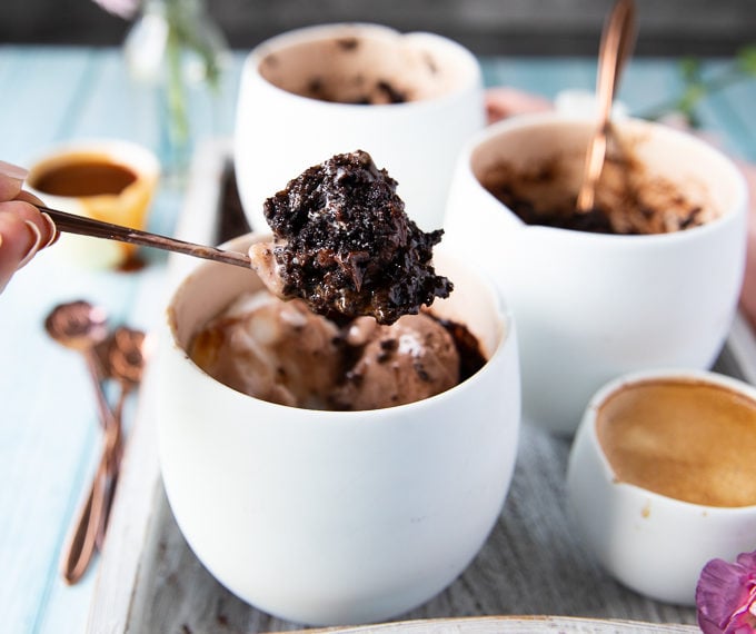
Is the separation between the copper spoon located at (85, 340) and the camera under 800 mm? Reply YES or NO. YES
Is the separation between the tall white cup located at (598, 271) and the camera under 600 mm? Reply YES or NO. YES
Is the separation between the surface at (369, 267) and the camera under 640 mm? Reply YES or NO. YES
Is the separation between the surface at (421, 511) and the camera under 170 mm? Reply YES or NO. NO
